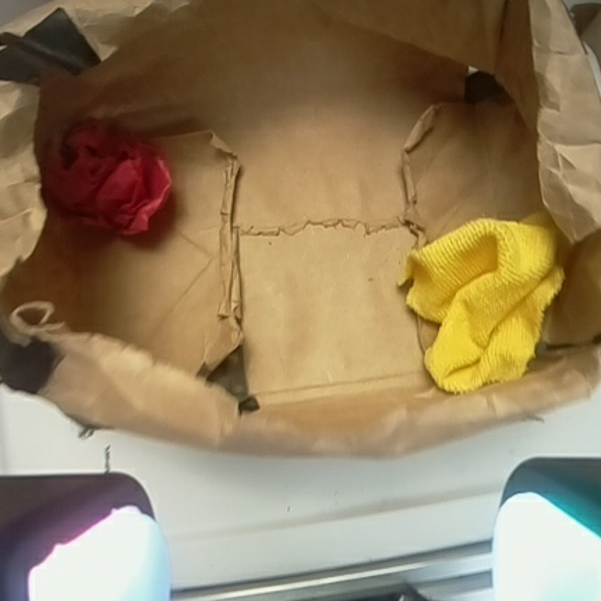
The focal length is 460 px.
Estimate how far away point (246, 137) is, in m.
0.26
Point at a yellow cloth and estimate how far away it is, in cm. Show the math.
Pixel: (490, 299)
Endpoints: (424, 320), (563, 279)
Size in the image = √((563 − 424)² + (320 − 279)²) = 145 px
Physical size ≈ 6.9 cm
Depth = focal length × physical size ÷ size in the image = 460 × 6.9 ÷ 145 = 21.9 cm
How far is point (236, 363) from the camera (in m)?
0.25
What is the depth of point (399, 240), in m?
0.26
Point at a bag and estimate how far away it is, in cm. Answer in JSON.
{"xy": [310, 423], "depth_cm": 12.3}
